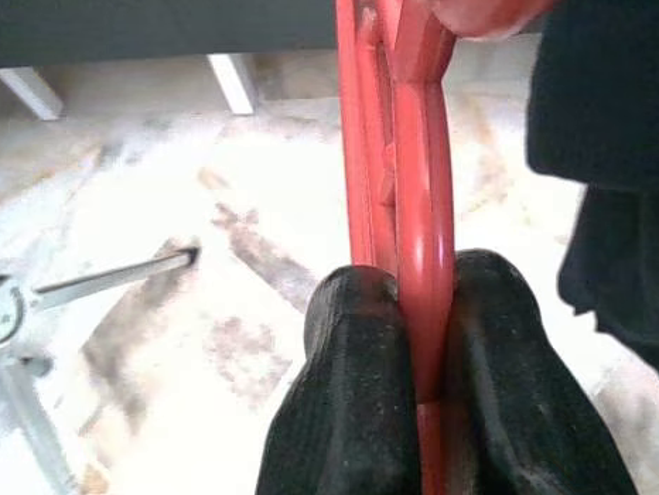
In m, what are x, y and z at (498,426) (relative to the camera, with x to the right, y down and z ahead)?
(0.018, 0.019, 0.059)

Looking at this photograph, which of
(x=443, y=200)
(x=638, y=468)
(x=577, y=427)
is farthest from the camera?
(x=638, y=468)

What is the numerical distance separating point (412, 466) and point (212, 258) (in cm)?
88.3

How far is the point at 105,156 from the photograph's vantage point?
106.5cm

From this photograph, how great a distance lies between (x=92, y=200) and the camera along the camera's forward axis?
1.02 meters

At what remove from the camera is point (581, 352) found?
73.2 centimetres

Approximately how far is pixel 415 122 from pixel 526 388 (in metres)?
0.04

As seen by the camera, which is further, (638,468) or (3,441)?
(3,441)

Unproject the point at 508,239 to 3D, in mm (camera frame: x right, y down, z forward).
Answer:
(266, -12, 832)

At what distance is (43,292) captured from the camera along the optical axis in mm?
631

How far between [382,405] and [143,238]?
3.131 ft

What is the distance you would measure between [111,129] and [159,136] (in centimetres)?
10.3

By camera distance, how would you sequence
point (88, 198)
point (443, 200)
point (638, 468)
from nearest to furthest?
point (443, 200)
point (638, 468)
point (88, 198)

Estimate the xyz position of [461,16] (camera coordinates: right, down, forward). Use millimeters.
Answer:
(15, -26, 63)

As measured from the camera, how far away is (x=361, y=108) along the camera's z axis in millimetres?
136

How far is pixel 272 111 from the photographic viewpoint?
1.04m

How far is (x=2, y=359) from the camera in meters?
0.57

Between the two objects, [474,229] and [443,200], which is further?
[474,229]

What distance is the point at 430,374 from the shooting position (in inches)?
3.12

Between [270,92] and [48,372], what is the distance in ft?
1.95

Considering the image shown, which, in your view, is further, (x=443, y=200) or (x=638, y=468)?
(x=638, y=468)

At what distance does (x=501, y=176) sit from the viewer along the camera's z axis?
34.86 inches

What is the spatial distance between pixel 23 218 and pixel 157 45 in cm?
42.8
